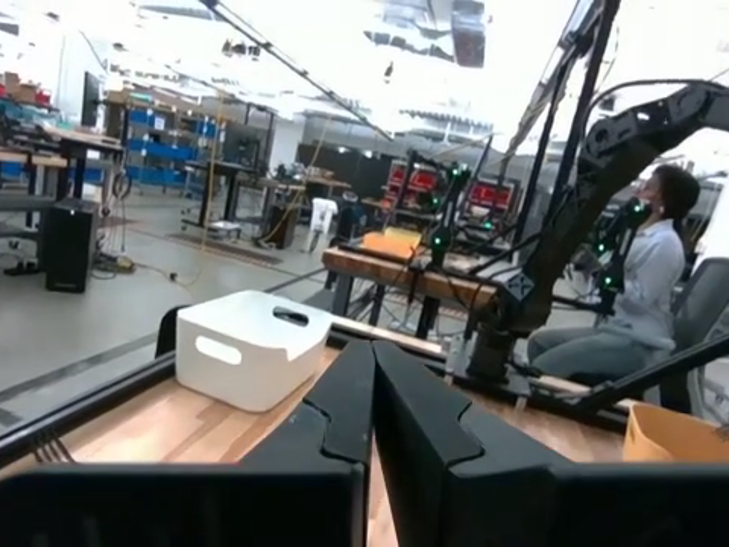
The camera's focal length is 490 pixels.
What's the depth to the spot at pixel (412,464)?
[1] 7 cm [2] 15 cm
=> [1]
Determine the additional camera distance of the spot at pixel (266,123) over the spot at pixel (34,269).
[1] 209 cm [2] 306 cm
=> [1]
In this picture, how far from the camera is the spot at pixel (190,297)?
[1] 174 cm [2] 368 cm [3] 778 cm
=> [2]
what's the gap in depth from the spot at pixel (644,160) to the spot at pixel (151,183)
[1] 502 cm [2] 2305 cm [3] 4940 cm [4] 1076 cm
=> [1]
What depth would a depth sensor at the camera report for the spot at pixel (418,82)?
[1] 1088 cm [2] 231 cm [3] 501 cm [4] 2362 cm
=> [3]
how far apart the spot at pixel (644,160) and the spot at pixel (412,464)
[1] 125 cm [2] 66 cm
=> [2]
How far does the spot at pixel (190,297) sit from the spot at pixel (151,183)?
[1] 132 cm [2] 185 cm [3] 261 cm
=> [3]
